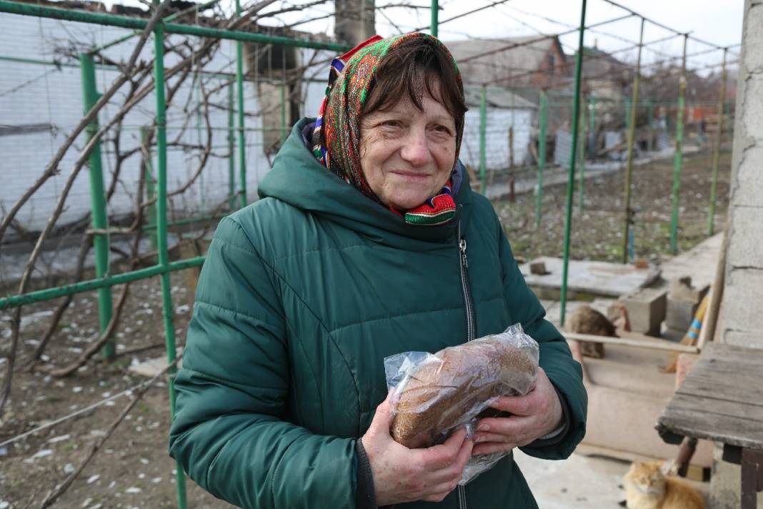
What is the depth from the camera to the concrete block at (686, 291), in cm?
588.7
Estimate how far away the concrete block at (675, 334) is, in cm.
577.7
